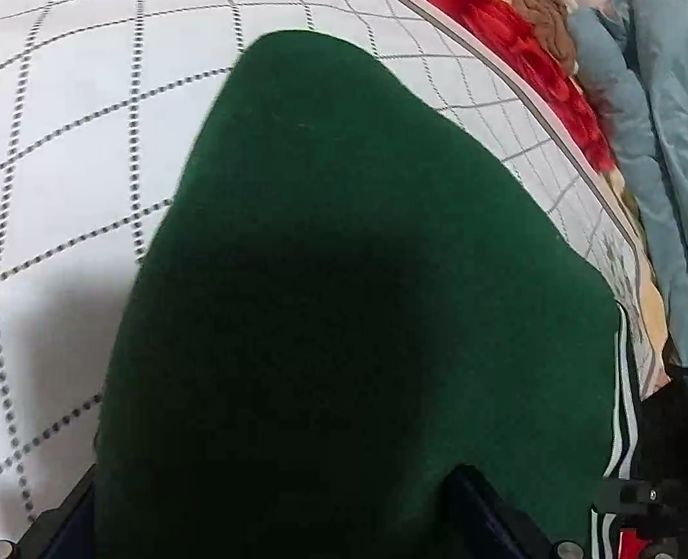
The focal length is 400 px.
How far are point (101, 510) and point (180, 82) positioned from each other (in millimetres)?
176

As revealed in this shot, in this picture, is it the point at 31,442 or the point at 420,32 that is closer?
the point at 31,442

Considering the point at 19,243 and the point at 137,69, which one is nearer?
the point at 19,243

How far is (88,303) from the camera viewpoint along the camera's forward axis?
0.369ft

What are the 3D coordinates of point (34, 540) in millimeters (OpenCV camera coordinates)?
(-63, 52, 49)

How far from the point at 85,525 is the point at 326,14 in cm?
31.3

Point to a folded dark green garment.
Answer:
[330,275]

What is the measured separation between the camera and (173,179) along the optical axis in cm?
14.2

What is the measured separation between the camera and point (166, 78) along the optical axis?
0.155 meters

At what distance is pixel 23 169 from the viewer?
11.0cm

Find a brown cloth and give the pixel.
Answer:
(536, 5)

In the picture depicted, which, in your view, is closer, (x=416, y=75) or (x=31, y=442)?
(x=31, y=442)

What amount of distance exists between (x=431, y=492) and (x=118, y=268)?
0.127 m

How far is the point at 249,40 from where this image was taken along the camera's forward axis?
0.191 meters

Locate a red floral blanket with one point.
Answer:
(491, 11)

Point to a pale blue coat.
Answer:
(684,140)

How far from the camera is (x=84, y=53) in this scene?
0.137 metres

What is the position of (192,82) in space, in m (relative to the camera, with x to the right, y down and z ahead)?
(-0.067, -0.097, 0.162)

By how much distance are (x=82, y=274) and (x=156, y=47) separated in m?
0.126

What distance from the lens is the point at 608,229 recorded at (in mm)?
417

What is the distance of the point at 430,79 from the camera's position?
278mm
